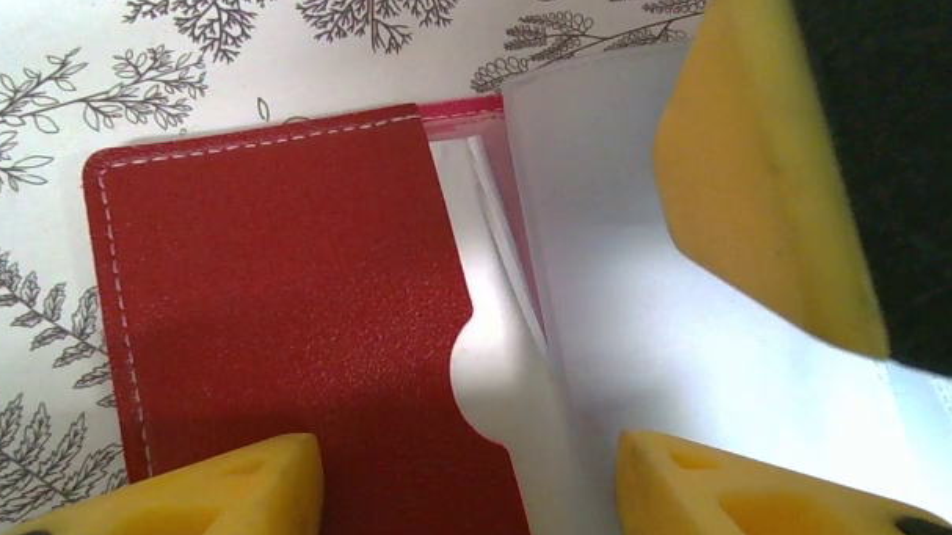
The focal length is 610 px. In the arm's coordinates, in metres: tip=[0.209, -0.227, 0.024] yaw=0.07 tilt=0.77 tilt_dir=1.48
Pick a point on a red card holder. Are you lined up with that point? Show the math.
Red card holder: pixel (284, 291)
Spot straight below the gripper: (463, 457)
Offset right in the image: about -0.030 m
Offset up in the image: about 0.027 m
Image right, in the arm's axes = (cos(yaw), sin(yaw)) = (cos(0.07), sin(0.07)) = (0.998, 0.070)
Image up, in the arm's axes = (-sin(yaw), cos(yaw)) = (-0.070, 0.998)
Move = offset right * image right + offset up * image up = -0.030 * (0.998, 0.070) + 0.027 * (-0.070, 0.998) = (-0.032, 0.025) m
New position = tip + move = (0.209, -0.227) + (-0.032, 0.025) = (0.177, -0.202) m
Distance to move = sqrt((-0.032)^2 + 0.025^2) = 0.041 m
Lined up (within 0.02 m)? 0.041 >= 0.02, so no
